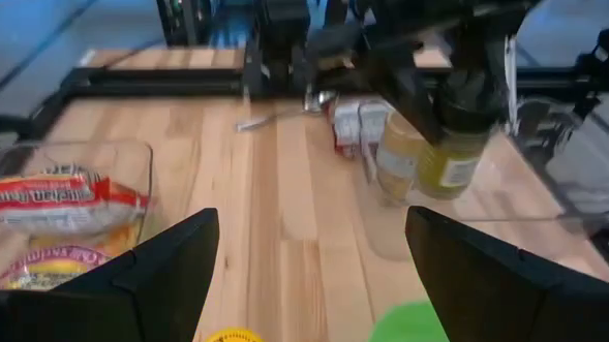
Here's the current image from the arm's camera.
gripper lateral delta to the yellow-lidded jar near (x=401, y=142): right: 5 inches
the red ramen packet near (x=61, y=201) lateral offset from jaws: left: 8 inches
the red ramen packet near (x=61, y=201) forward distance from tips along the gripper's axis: 7 inches
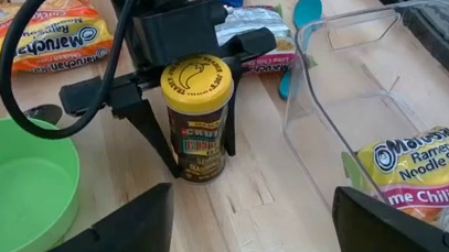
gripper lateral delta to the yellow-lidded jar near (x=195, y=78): left: 1 inch
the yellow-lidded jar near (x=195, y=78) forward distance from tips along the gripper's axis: 6 inches
